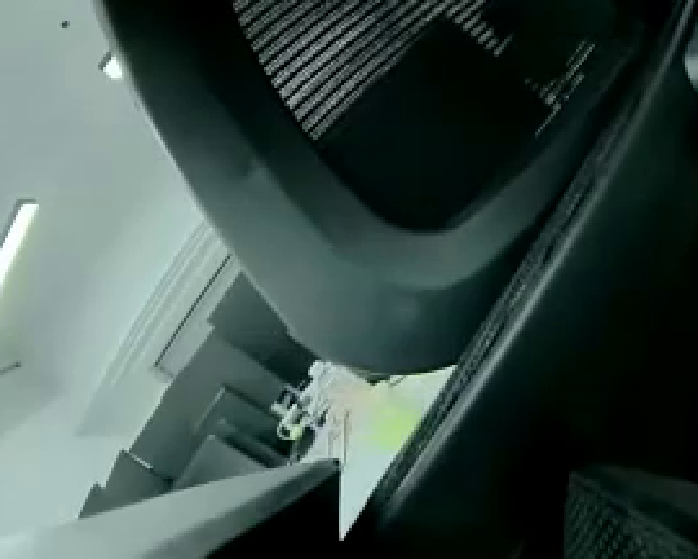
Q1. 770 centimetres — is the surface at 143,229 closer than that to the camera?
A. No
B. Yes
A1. B.

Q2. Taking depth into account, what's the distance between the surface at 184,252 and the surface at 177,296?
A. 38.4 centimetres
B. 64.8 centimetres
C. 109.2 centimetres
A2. A.

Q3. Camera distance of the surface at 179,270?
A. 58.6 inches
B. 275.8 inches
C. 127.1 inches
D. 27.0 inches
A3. C.

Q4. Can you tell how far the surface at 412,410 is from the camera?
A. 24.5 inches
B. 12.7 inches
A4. A.

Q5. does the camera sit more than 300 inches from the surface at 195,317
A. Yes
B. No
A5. B.

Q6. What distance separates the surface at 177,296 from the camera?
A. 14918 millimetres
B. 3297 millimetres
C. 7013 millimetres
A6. B.

